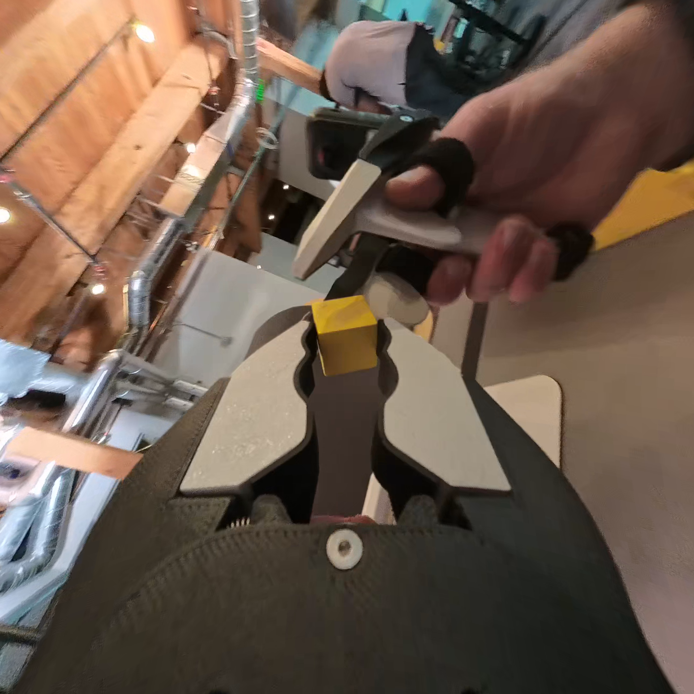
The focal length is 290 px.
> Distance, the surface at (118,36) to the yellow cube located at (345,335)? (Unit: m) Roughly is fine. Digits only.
4.15
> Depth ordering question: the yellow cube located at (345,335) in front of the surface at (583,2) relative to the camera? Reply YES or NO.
YES.
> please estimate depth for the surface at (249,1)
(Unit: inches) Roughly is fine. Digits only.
116
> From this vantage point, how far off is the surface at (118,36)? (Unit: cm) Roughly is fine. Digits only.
254
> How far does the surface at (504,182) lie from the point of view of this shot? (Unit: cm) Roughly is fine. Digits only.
16
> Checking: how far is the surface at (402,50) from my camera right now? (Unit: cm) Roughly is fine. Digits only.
171
